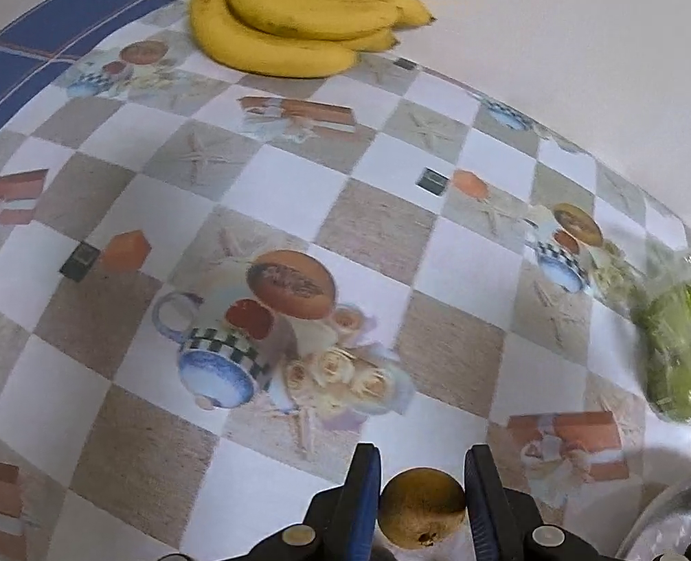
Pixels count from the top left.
<question>Assess if the tablecloth located at (136, 246) is at a larger distance from the camera than the point at (539, 1).</question>
<answer>Nope</answer>
<question>Which is at less depth: the bowl located at (672, 520) or the point at (672, 118)?</question>
<answer>The bowl located at (672, 520)</answer>
<question>The yellow-brown pear located at (422, 507) — depth? Give it in centimetres.</question>
<answer>9.6 centimeters</answer>
<question>For this image, determine the depth of the point at (139, 66). Give it in centimetres.</question>
<answer>32.1 centimeters</answer>
